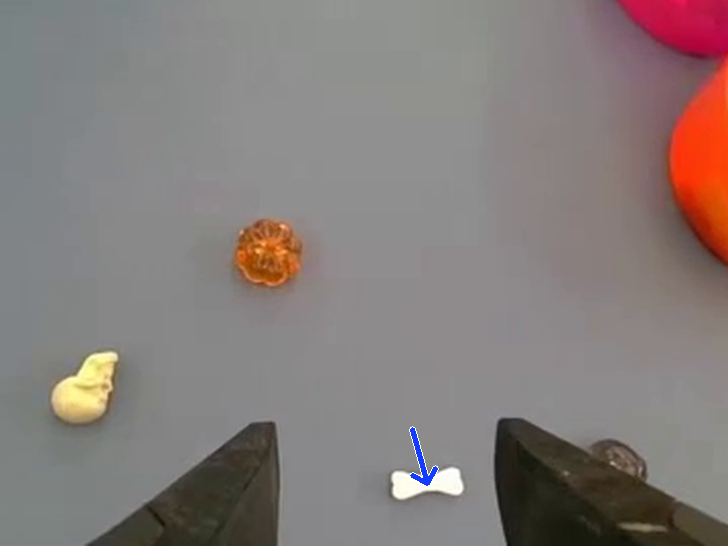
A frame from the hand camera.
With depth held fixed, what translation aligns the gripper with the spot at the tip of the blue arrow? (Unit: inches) Right 1.0 inches, down 2.6 inches
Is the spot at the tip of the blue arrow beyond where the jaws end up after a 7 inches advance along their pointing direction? No
